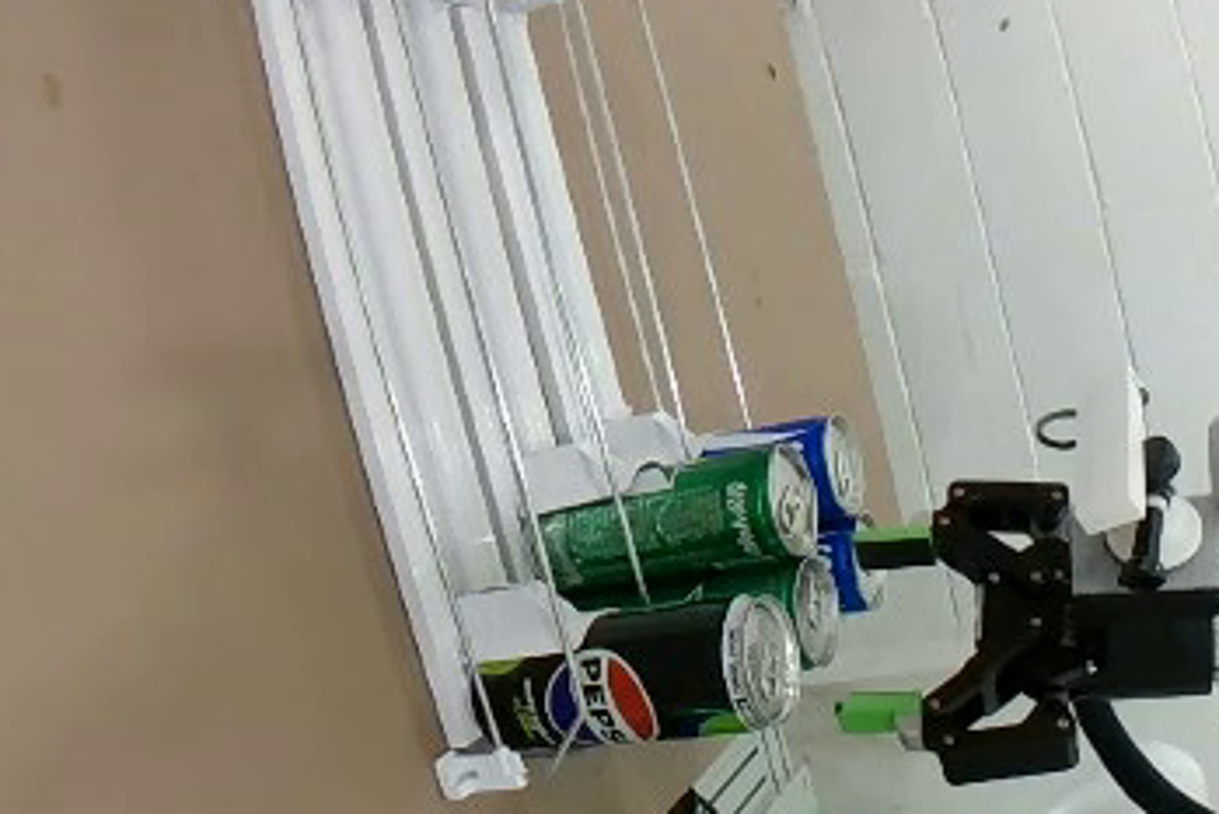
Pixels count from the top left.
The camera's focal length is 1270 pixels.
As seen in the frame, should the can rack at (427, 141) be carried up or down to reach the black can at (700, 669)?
Down.

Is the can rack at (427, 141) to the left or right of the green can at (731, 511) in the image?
Left.

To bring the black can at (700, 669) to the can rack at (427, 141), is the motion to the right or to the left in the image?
Left.

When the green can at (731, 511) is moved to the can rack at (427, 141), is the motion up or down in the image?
Up.

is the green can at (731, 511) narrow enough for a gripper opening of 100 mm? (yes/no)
Yes.

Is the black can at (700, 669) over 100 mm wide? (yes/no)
No.

